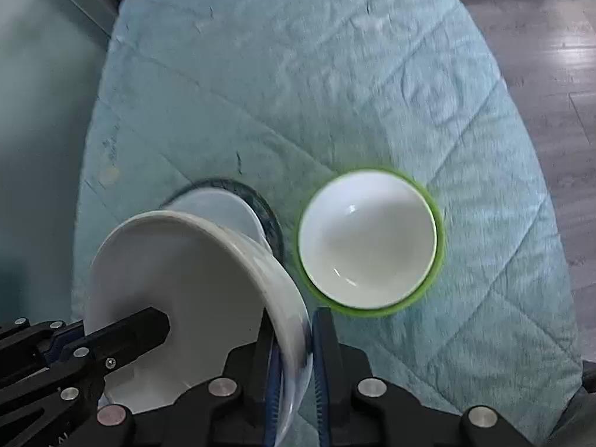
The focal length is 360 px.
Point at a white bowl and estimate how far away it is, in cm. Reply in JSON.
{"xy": [367, 236], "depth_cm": 30.5}
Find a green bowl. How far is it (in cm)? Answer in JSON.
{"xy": [416, 295], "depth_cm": 26.1}
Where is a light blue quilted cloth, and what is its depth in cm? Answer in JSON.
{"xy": [298, 43], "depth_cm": 42.7}
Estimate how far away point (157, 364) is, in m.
0.152
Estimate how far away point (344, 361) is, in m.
0.088
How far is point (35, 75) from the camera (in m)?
0.764
